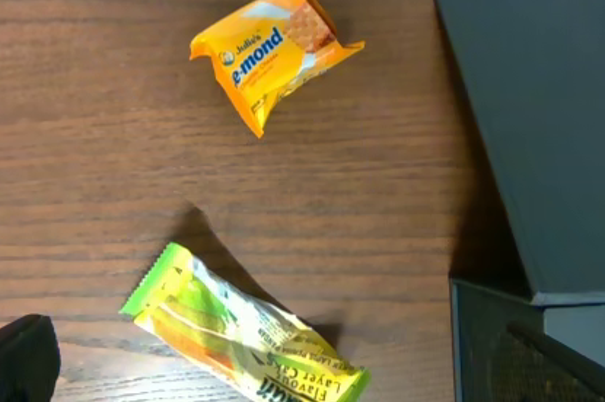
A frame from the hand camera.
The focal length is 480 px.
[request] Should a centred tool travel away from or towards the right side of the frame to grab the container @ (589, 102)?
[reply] Towards
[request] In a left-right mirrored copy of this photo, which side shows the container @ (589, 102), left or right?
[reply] Left
